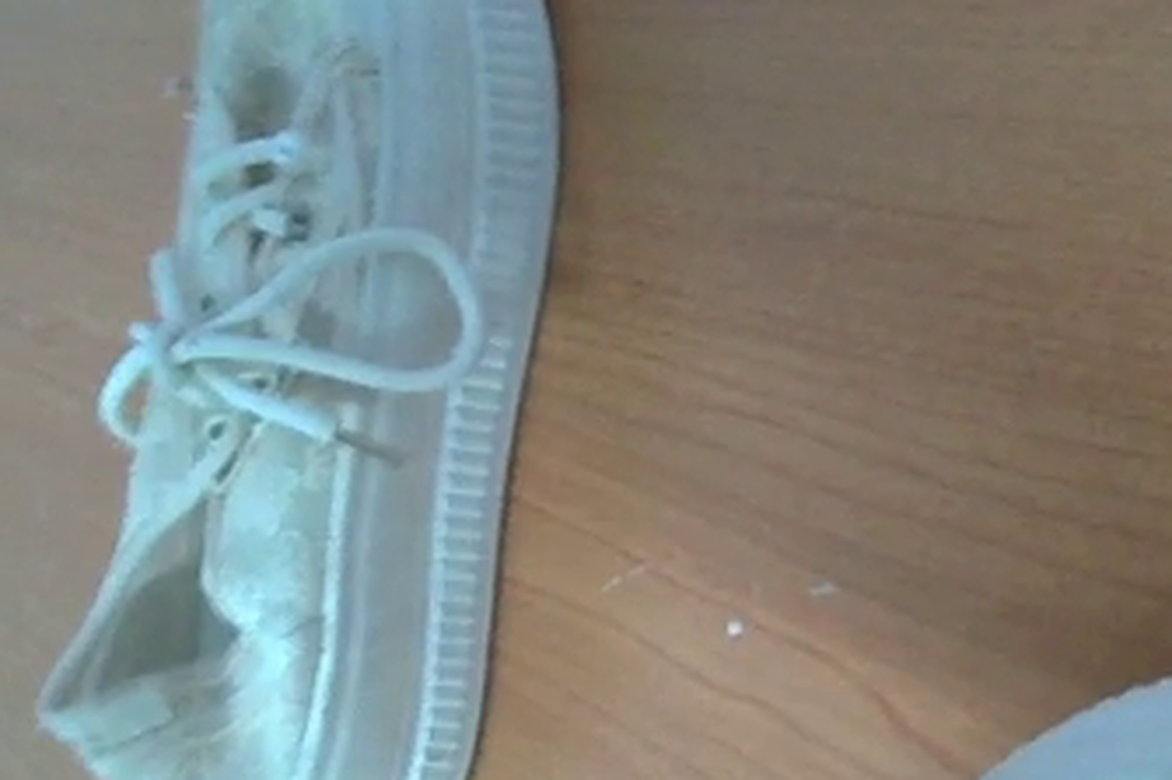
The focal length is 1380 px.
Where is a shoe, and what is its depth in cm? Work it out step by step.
Position in the image: (274, 676)
Endpoints: (156, 297), (523, 370)
Span in the image = sqrt((523 - 156)^2 + (370 - 297)^2) = 374 px
Real span: about 9.0 cm
Distance = focal length * real span / span in the image = 1380 * 9.0 / 374 = 33.2 cm
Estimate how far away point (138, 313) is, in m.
0.473
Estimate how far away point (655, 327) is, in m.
0.298
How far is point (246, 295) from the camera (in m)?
0.318
